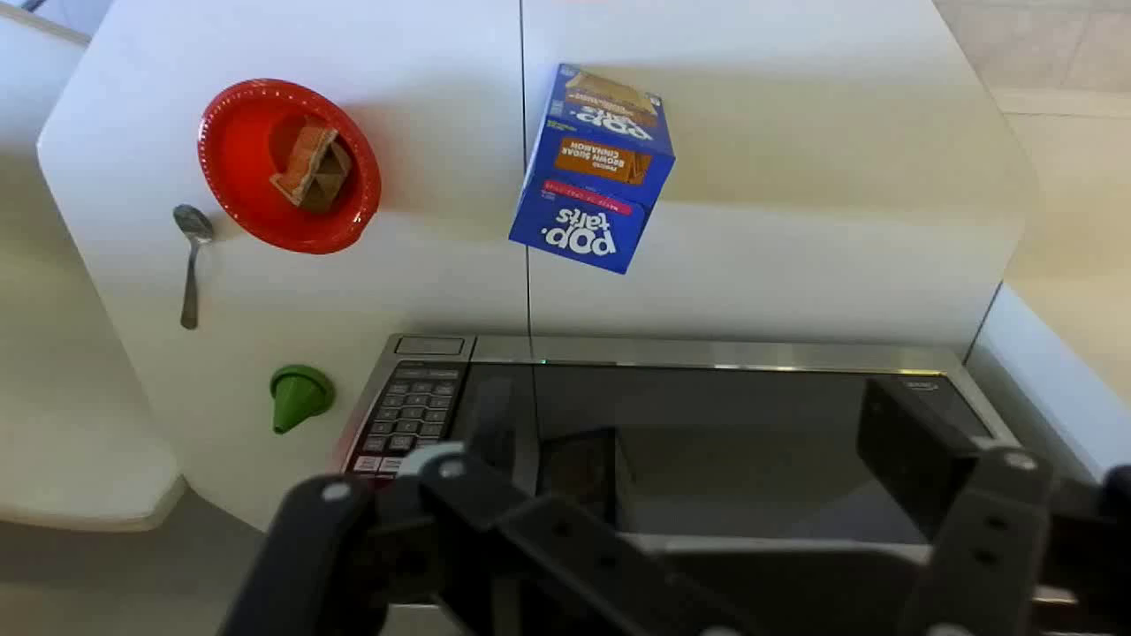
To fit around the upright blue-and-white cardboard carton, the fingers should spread 8.8 cm.
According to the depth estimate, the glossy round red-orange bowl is 56.3 cm from the camera.
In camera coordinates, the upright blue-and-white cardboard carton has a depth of 43.2 cm.
